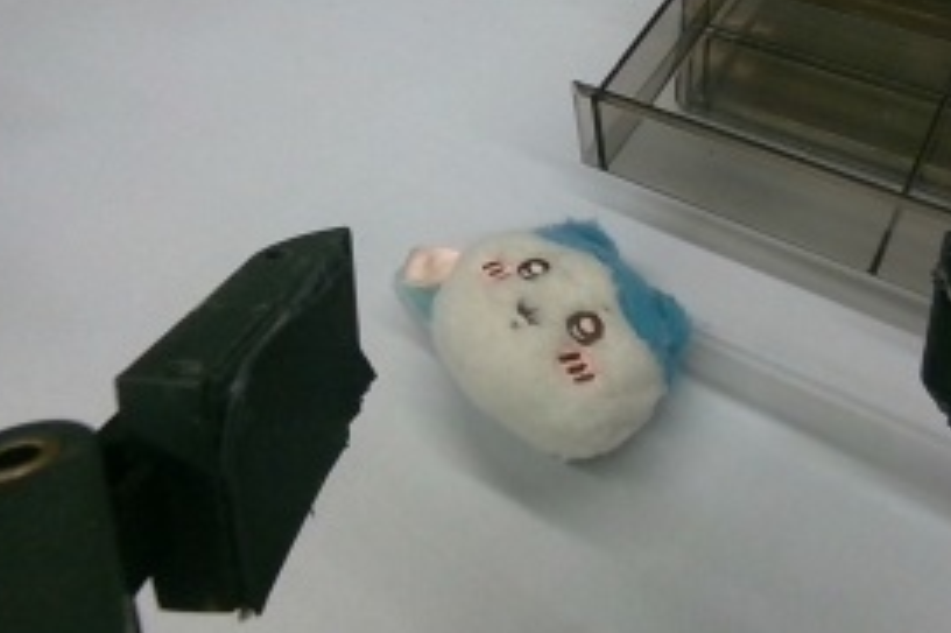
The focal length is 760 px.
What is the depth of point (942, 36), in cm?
19.8
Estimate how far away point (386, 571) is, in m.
0.17
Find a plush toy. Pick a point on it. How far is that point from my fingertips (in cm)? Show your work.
Where the fingertips would meet: pixel (635, 267), depth ≈ 11.2 cm
Plush toy: pixel (557, 340), depth ≈ 17.1 cm
Ahead = object depth − fingertip depth = 17.1 − 11.2 = 5.9 cm
Right of the fingertips ≈ -1.3 cm
Down from the fingertips ≈ 2.0 cm
Straight-line distance = √(ahead² + right² + down²) = √(5.9² + (-1.3)² + 2.0²) = 6.4 cm
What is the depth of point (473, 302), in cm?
18.2
